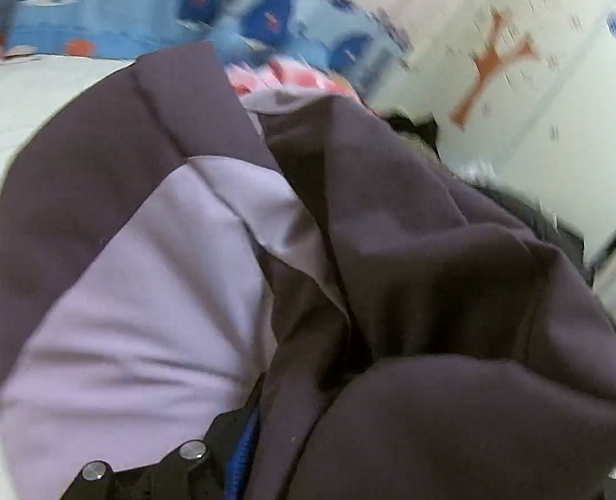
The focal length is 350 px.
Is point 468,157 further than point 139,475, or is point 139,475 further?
point 468,157

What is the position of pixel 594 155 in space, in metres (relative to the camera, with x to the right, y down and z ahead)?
(1.159, -0.453, 1.061)

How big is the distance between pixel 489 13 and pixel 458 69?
39.6 cm

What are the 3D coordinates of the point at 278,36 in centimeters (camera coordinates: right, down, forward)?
(-12.1, -72.2, 101.7)

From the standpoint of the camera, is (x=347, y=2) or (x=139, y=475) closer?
(x=139, y=475)

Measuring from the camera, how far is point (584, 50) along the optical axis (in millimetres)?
1007

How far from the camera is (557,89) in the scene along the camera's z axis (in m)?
1.14

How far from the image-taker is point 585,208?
1.11 metres

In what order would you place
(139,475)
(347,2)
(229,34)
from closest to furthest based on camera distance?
(139,475) → (229,34) → (347,2)

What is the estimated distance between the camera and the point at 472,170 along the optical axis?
130.6 cm

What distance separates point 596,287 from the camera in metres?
1.08

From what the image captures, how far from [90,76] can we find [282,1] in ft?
2.05

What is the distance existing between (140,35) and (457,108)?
4.563 ft

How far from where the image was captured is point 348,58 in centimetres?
130.9

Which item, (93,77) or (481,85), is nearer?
(93,77)

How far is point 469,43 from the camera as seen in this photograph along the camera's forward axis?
140.9cm

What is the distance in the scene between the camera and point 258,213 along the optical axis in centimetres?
14.1

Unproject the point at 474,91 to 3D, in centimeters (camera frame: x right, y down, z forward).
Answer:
(75.9, -78.9, 142.2)

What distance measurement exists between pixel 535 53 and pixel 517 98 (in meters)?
0.27

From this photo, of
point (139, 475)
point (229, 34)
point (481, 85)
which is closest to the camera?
point (139, 475)

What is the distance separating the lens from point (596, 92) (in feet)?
3.30

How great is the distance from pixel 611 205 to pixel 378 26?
122.3 centimetres

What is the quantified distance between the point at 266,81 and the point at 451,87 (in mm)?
1059
